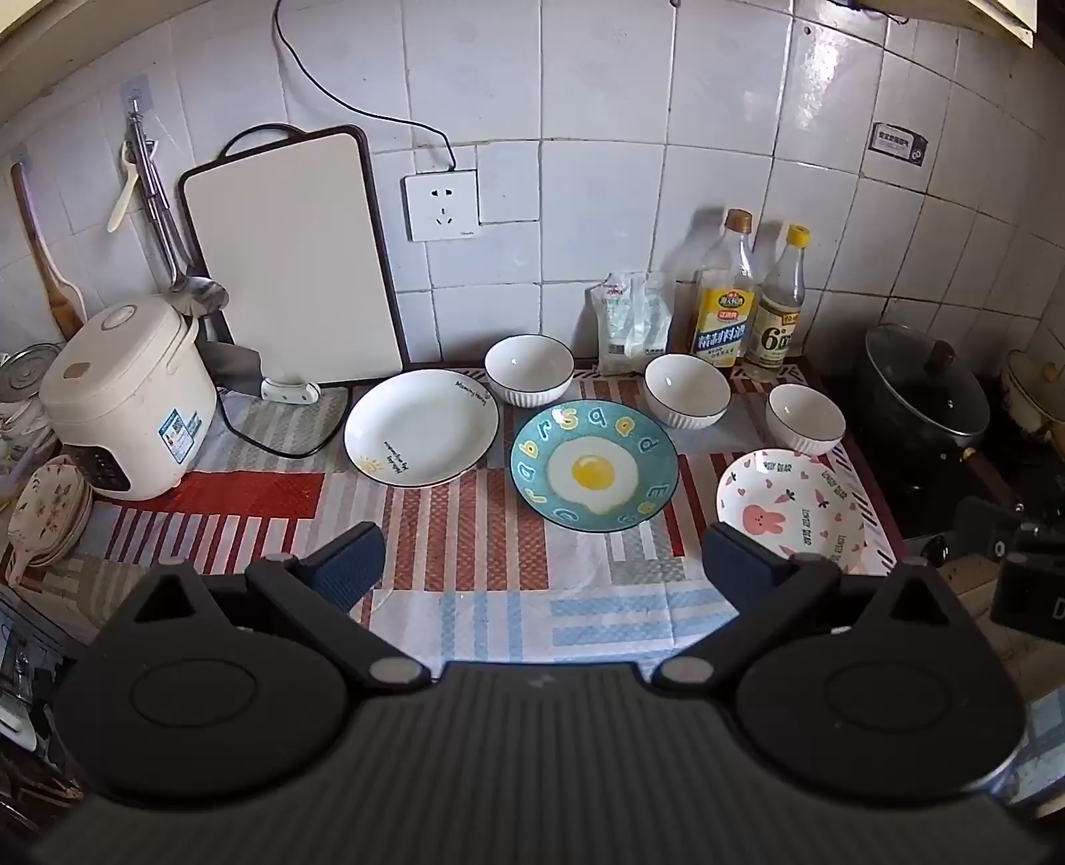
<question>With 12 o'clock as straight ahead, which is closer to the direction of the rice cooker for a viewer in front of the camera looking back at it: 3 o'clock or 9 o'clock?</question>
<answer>3 o'clock</answer>
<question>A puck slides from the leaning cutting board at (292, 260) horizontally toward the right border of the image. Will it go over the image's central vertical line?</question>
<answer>yes</answer>
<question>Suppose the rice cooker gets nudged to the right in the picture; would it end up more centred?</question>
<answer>yes</answer>
